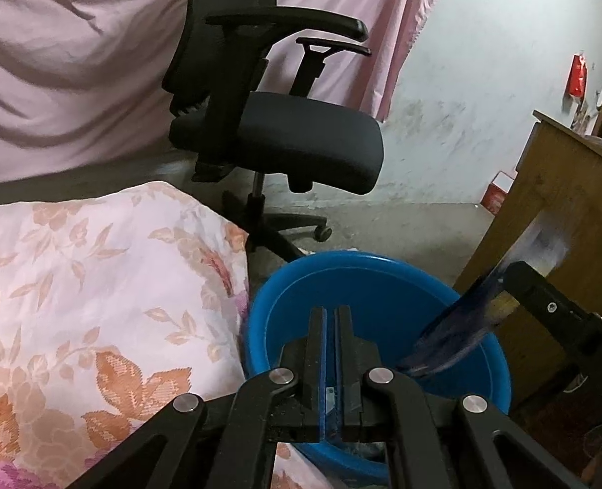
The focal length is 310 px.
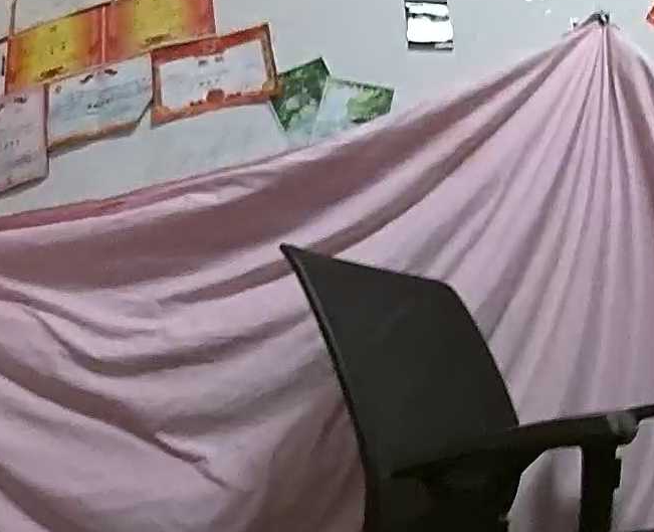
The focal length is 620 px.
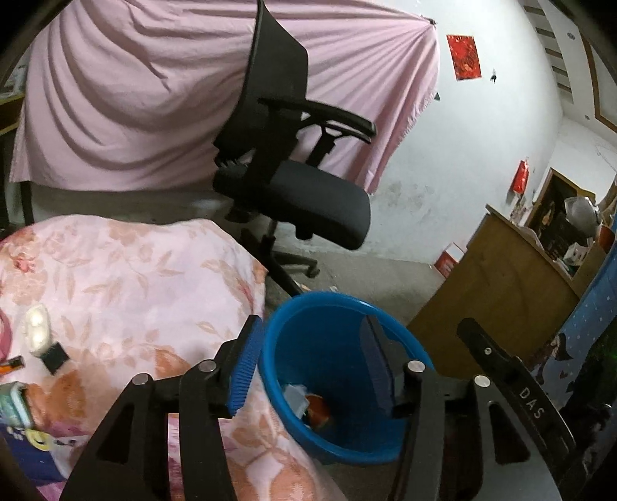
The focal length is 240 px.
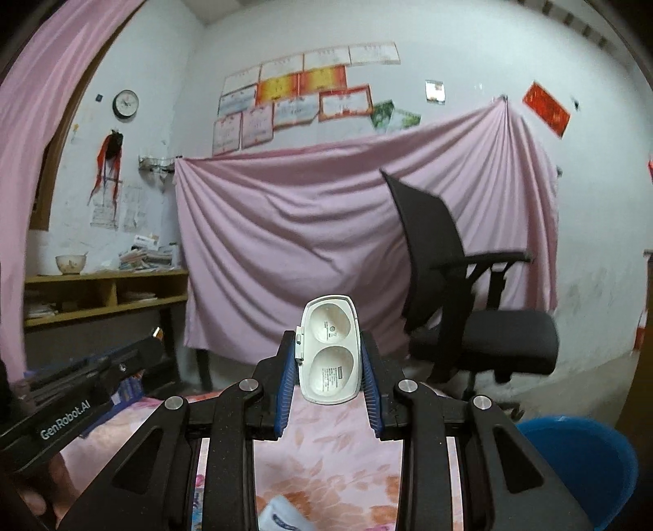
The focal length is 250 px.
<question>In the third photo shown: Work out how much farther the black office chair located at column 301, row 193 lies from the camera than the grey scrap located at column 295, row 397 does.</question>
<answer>Approximately 11.4cm.</answer>
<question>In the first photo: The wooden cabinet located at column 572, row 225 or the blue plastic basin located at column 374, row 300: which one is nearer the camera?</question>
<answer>The blue plastic basin.</answer>
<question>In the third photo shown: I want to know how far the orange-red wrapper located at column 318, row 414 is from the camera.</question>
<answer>Approximately 41.7cm.</answer>
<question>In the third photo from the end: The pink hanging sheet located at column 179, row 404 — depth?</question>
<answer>Approximately 106.1cm.</answer>
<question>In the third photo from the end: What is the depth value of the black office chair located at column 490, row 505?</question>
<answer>Approximately 50.5cm.</answer>
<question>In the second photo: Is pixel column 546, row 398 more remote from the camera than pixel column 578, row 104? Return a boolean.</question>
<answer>False</answer>
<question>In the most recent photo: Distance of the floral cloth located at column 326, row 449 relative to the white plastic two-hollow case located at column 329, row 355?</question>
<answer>Approximately 19.1cm.</answer>
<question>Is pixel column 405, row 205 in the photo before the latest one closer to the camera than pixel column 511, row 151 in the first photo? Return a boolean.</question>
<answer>True</answer>
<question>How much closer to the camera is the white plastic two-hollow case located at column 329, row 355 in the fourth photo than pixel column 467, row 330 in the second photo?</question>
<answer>92.0cm.</answer>
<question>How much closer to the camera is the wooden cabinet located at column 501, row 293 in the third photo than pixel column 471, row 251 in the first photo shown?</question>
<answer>91.7cm.</answer>
